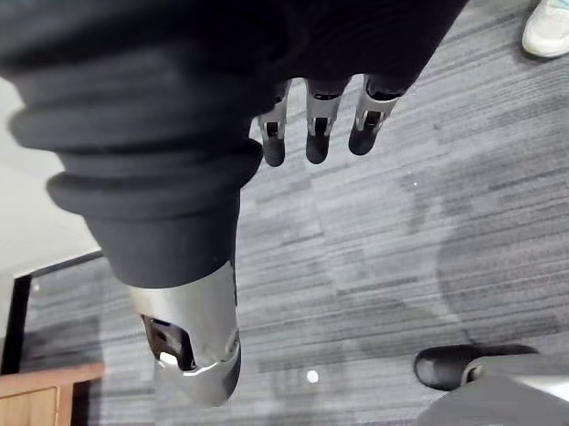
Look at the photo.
### Depth estimate for the grey floor at [431, 230], please. (Unit: inches)
about 22.2 inches

### Compare pixel [262, 307] with pixel [79, 287]: which one is closer to the camera?
pixel [262, 307]

### Need depth of pixel [479, 109] from the camera. (Unit: inches)
about 23.6 inches

### Work out how far pixel [311, 262] is from the camera's viewpoint. (Unit: inches)
about 24.9 inches

### the depth at pixel [510, 167]? (Unit: inches)
about 21.5 inches

### Does pixel [255, 353] lie beyond 20 inches of the camera?
yes

